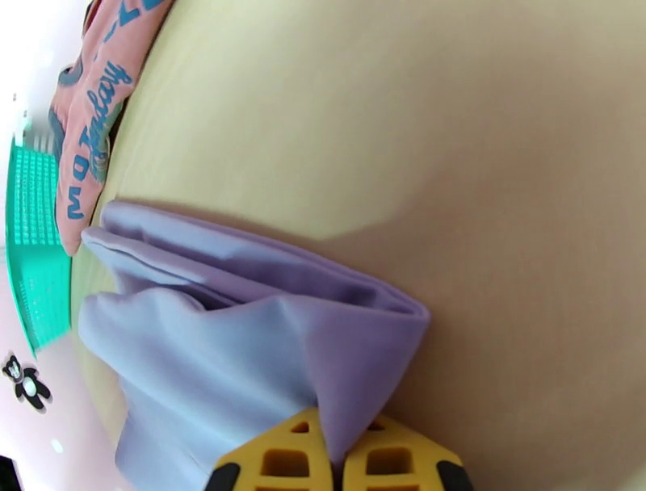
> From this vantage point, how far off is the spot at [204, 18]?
12 cm
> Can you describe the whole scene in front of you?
A folded piece of lavender fabric lies on a plain beige surface, with its near corner at the yellow jaws of the gripper. On the left there is a pink cloth item with blue lettering and a green plastic basket. A small black bear figure shows on a pale surface beyond the edge.
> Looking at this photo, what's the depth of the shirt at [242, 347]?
10 cm
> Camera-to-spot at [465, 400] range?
7 cm
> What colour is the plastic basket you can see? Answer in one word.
Green
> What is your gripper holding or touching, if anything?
A folded lavender cloth
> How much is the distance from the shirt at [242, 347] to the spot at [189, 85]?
11 cm
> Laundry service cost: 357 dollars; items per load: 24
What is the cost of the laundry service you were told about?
357 dollars
